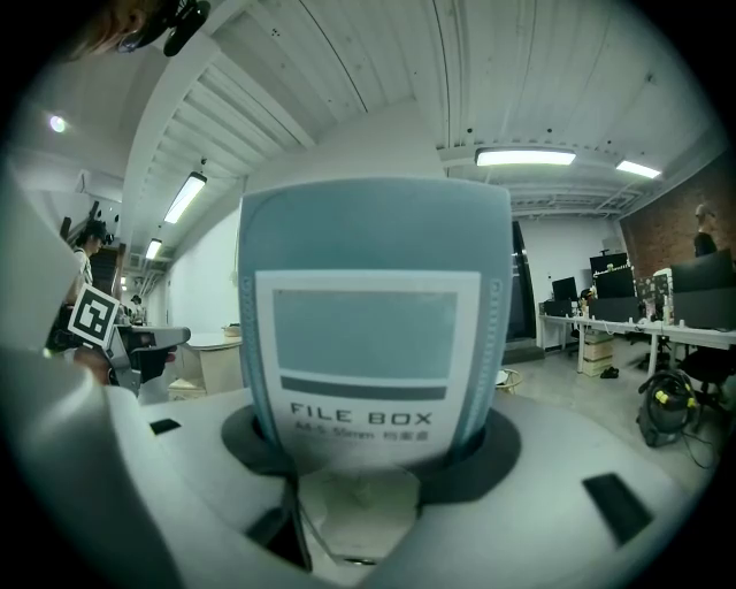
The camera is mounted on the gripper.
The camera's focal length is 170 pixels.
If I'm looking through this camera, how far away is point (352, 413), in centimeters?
The depth is 5.0 centimeters.
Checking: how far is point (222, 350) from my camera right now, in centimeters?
89.9 centimeters or so.
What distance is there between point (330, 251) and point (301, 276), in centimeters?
Just about 1.1 centimeters.
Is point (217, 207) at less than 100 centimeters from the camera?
No
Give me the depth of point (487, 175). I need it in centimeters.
Roughly 160.5 centimeters.
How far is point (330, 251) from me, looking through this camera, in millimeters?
Roughly 46 millimeters from the viewpoint.
